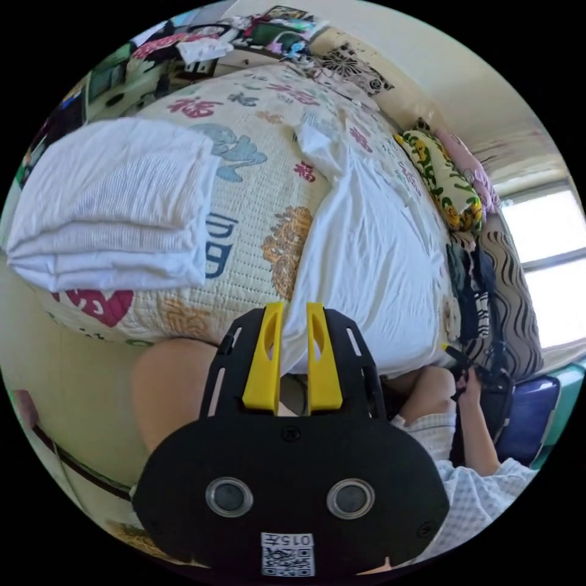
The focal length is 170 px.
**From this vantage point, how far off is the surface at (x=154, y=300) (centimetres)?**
15.1 centimetres

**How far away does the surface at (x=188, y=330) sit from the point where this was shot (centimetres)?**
18.7 centimetres

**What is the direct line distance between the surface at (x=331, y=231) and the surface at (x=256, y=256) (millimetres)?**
149 millimetres

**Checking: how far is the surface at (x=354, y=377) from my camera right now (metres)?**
0.069 metres

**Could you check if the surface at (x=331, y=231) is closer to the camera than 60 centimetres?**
Yes

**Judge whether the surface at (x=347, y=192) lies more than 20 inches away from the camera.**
No

